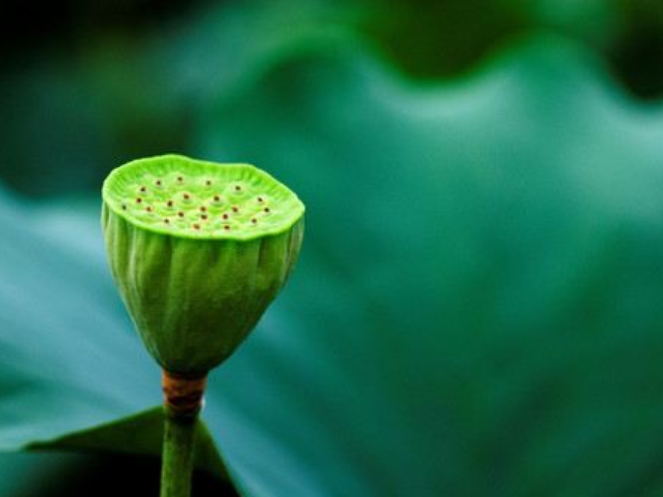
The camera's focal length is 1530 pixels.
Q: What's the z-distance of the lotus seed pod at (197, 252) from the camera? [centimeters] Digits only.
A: 58.1
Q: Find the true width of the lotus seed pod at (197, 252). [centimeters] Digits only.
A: 8.3
